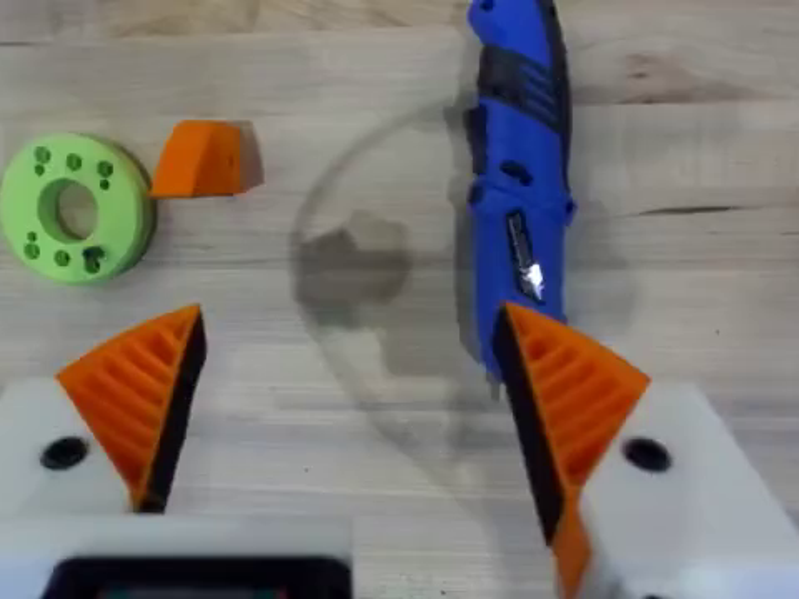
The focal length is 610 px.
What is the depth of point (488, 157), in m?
0.315
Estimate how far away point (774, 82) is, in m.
0.326
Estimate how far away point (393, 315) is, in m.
0.370
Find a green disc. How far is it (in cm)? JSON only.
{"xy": [64, 158], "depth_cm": 35.2}
